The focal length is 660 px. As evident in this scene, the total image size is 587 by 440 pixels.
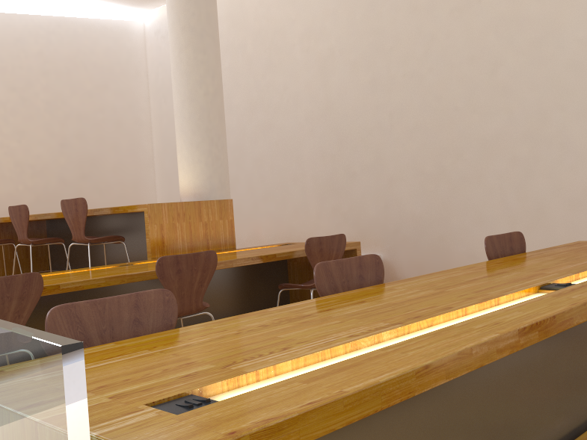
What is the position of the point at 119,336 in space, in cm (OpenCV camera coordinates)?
(-46, 31, 176)

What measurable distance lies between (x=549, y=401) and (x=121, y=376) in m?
0.98

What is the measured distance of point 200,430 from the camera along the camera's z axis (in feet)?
2.99

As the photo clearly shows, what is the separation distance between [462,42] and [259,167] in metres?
2.71

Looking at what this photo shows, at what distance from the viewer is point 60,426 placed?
2.38 feet

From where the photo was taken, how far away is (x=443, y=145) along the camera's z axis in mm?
5748

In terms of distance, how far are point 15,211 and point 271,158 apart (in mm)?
2803

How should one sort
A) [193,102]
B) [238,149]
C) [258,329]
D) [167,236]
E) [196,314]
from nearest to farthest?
[258,329] → [196,314] → [167,236] → [193,102] → [238,149]

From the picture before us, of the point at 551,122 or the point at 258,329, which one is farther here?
the point at 551,122

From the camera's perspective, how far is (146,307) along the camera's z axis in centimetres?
182

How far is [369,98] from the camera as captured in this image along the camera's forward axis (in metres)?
6.26

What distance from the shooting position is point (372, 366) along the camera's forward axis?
3.94ft

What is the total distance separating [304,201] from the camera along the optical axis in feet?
22.8

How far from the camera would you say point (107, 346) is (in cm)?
155

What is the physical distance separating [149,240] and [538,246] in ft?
9.76

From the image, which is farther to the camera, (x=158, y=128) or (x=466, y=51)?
(x=158, y=128)

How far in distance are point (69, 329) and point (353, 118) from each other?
16.6ft

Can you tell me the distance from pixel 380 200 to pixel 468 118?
1157mm

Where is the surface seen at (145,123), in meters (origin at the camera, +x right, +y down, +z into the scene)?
(-1.97, -1.28, 8.75)

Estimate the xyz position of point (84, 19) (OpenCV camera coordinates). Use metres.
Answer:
(-2.61, -2.51, 8.16)

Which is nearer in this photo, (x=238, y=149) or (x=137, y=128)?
(x=238, y=149)

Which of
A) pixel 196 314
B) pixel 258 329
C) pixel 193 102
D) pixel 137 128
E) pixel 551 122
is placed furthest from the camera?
pixel 137 128

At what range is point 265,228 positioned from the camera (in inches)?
291
